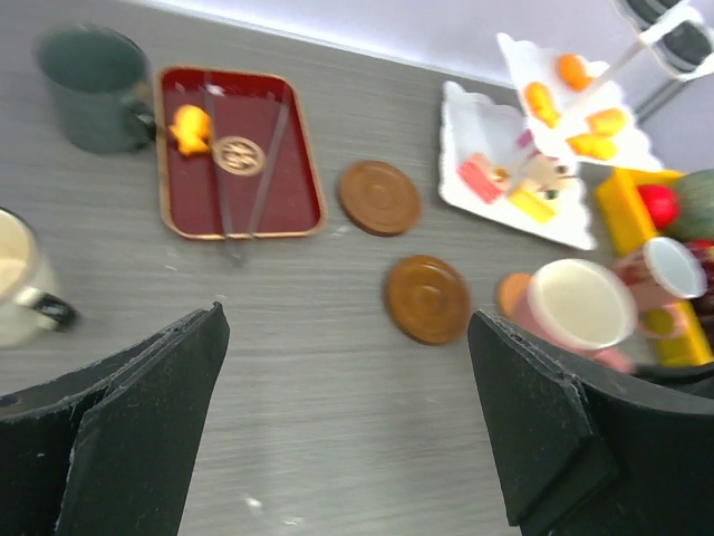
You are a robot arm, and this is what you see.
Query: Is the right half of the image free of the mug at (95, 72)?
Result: yes
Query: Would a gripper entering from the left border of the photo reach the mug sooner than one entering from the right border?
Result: yes
